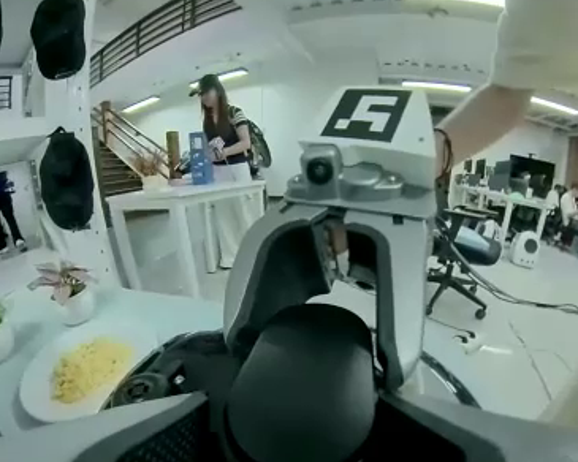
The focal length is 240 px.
Does the surface at (246, 189) appear closer to the camera than the surface at (233, 231) in this picture?
yep
How far away does the surface at (138, 103) sit from the point where this was shot?
Relative to the camera, the surface at (138, 103) sits at a depth of 4.66 meters.
Between the surface at (155, 102) and the surface at (279, 211), which is at greater depth?
Comparing the surface at (155, 102) with the surface at (279, 211), the object at greater depth is the surface at (155, 102).
the depth at the surface at (467, 193)?
Along the camera's viewing axis, the surface at (467, 193) is 4.16 meters out.
